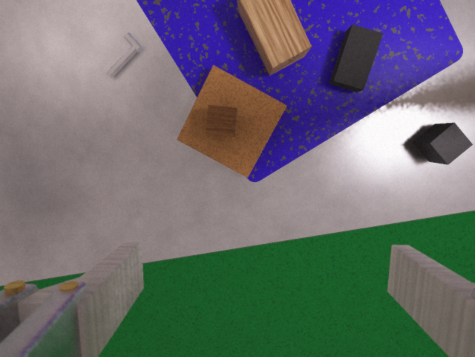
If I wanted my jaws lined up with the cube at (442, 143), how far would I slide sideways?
About 0.235m to the right, I think.
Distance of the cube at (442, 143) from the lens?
0.335m from the camera.
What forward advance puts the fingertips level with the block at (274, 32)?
Still 0.229m.
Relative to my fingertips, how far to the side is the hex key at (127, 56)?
Roughly 0.161m to the left for the hex key at (127, 56).
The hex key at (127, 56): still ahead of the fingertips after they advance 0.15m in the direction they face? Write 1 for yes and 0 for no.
1
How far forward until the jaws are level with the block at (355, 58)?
Roughly 0.248m.
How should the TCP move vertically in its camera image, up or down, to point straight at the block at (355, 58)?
Up, in the camera frame.
